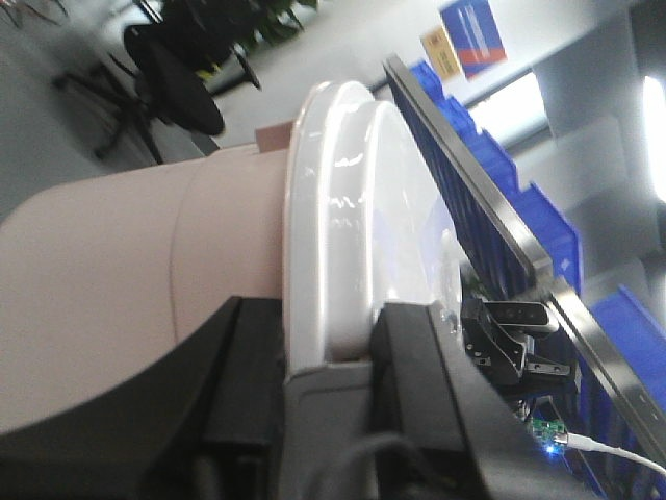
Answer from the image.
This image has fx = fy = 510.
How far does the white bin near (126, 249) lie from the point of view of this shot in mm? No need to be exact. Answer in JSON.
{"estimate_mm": 154}
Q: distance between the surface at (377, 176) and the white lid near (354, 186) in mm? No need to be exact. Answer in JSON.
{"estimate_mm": 11}
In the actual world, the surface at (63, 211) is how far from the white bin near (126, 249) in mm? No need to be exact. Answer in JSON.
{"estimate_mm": 40}
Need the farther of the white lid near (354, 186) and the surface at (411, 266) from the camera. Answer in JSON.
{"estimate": "surface at (411, 266)"}
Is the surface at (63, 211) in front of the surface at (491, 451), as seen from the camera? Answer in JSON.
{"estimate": false}
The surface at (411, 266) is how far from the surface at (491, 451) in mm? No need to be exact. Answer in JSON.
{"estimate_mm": 76}
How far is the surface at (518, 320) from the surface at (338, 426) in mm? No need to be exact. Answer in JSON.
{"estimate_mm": 405}
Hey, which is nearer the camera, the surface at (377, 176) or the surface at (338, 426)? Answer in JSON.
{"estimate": "surface at (338, 426)"}
